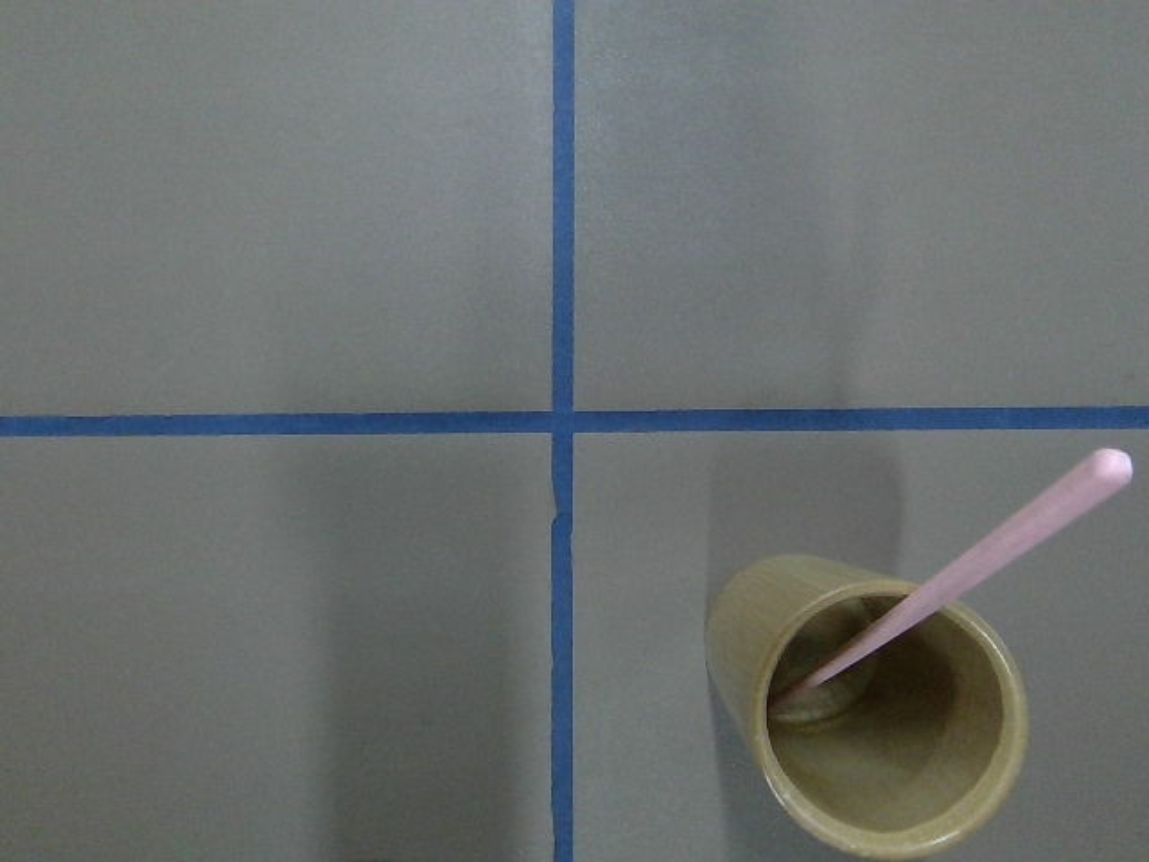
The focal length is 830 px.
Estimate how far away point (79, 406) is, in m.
0.399
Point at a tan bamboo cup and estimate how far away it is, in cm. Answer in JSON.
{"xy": [898, 800], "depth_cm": 27.2}
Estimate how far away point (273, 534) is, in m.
0.392
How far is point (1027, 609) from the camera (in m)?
0.375
